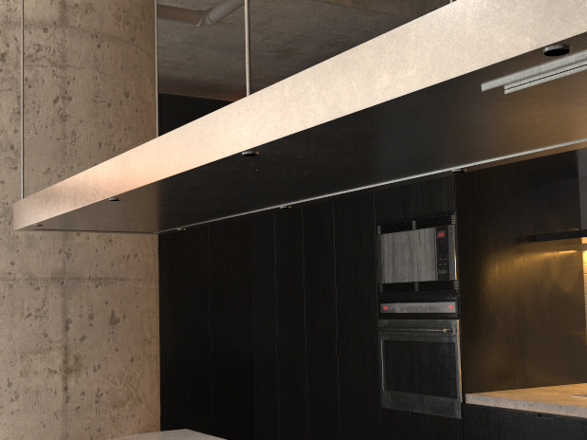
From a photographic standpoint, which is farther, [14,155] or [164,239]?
[164,239]

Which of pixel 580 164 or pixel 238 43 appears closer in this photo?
pixel 580 164

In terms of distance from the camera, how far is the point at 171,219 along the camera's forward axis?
99.1 inches

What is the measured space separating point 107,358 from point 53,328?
0.25 metres

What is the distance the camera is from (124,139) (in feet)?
10.8

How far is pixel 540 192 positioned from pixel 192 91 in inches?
116

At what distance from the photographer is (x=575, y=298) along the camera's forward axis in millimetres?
5077

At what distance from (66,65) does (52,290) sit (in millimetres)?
846

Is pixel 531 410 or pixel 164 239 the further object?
pixel 164 239

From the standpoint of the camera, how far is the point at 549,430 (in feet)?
13.2

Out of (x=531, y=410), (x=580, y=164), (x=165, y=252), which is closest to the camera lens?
(x=531, y=410)

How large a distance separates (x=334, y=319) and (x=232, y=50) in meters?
1.92

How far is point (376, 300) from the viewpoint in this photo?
5.15 meters

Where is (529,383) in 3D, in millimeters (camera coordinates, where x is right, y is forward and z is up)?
(1321, 4803, -920)

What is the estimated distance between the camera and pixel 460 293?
4.59 meters

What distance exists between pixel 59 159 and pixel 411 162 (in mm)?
1818

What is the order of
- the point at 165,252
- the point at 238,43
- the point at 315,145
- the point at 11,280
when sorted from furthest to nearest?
the point at 165,252 → the point at 238,43 → the point at 11,280 → the point at 315,145

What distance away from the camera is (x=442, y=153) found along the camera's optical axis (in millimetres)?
1535

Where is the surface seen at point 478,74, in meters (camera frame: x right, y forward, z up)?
(0.22, 1.01, 0.17)

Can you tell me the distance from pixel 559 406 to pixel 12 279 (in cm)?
258

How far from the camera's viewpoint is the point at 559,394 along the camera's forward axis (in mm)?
4481

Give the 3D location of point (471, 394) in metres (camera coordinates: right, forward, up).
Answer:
(0.94, 4.49, -0.93)

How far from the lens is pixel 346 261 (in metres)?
5.41
